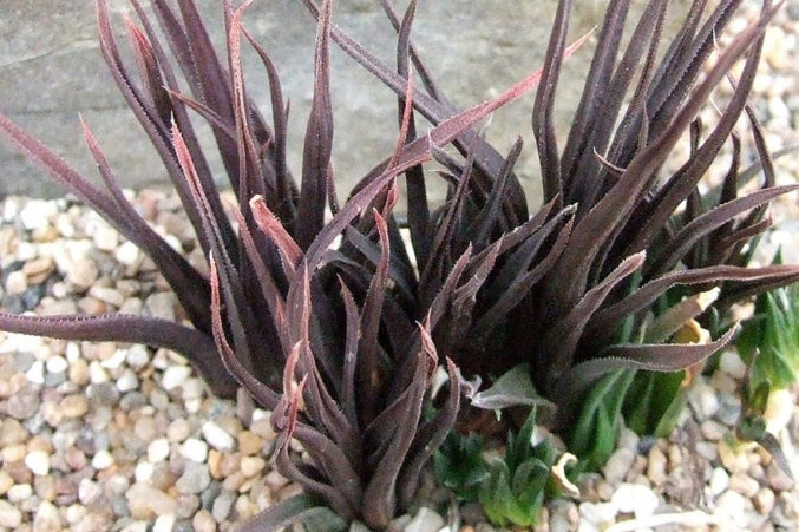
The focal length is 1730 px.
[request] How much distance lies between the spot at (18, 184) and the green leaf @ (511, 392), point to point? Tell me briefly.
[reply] About 15.7 cm apart.
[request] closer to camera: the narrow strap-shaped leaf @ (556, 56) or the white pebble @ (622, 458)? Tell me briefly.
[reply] Looks like the narrow strap-shaped leaf.
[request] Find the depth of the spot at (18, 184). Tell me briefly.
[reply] Roughly 44.8 cm.
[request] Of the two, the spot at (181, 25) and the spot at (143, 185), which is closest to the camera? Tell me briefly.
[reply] The spot at (181, 25) sits closer.
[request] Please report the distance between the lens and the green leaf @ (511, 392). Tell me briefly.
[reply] Its depth is about 36.5 cm.
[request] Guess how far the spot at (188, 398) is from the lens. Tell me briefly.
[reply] I'd say 40.8 cm.
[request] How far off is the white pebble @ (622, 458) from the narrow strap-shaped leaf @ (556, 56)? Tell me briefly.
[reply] About 10.4 cm.
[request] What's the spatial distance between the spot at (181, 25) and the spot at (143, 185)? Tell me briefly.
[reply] 10.6 cm or so.
